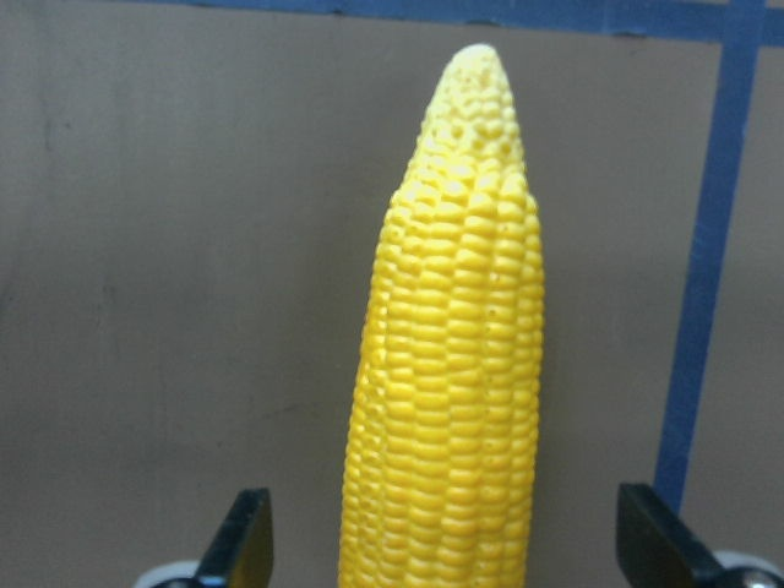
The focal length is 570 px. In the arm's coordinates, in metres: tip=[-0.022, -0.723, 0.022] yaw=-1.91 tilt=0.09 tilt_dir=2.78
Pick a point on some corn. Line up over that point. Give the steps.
Corn: at (445, 413)
Going straight down, the gripper lands at: (439, 499)
Error right in the image: about -0.001 m
Error up in the image: about 0.037 m
Image right, in the arm's axes = (cos(yaw), sin(yaw)) = (cos(-1.91), sin(-1.91)) = (-0.333, -0.943)
Image up, in the arm's axes = (-sin(yaw), cos(yaw)) = (0.943, -0.333)
Move = error right * image right + error up * image up = -0.001 * (-0.333, -0.943) + 0.037 * (0.943, -0.333) = (0.035, -0.011) m
Goal = tip + move = (-0.022, -0.723) + (0.035, -0.011) = (0.013, -0.734) m
Distance to move = sqrt(0.035^2 + (-0.011)^2) = 0.037 m
Already lined up (within 0.02 m)? 0.037 >= 0.02, so no
